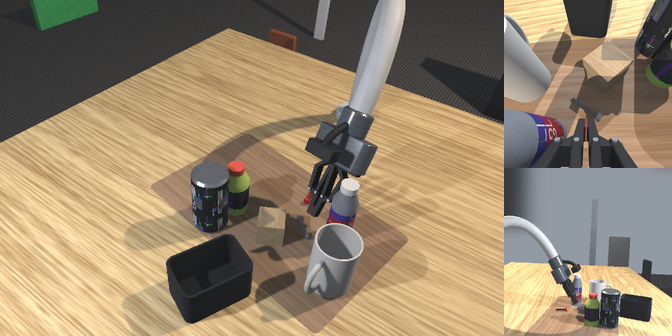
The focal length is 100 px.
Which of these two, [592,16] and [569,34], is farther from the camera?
[569,34]

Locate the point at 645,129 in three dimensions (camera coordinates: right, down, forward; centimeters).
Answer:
(8.1, 6.3, 13.7)

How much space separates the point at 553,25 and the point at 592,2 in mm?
123

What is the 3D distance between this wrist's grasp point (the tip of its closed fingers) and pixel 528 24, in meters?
0.27

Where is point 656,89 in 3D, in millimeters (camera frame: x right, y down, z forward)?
(111, 9, 158)

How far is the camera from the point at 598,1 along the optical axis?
0.15 meters

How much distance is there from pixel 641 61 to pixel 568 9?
0.523ft

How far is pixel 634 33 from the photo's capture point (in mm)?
209

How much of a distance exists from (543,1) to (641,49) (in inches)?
11.80

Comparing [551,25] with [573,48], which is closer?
[573,48]

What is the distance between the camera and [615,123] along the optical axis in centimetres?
14.2

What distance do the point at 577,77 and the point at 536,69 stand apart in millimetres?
68

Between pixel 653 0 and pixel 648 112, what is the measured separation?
28.9 centimetres

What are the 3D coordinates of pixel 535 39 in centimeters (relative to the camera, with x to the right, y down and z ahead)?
(-11.6, -9.9, 21.9)

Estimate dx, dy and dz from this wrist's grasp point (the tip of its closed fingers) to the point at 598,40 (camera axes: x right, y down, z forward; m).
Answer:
(0.025, -0.142, 0.086)

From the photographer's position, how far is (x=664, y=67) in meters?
0.13

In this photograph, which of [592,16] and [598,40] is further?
[598,40]

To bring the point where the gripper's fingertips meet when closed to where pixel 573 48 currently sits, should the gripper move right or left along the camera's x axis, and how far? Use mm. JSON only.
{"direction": "left", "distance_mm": 29}

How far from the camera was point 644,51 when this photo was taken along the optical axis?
173 millimetres

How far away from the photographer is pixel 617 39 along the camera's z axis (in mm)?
205

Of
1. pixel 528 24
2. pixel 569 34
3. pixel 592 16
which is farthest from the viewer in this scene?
pixel 528 24

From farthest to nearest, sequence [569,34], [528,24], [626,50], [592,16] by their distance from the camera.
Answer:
[528,24] → [569,34] → [626,50] → [592,16]

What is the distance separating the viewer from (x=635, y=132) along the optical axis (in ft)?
0.45

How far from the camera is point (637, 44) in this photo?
183 mm

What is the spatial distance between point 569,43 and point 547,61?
0.06 metres

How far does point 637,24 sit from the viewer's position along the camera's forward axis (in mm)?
220
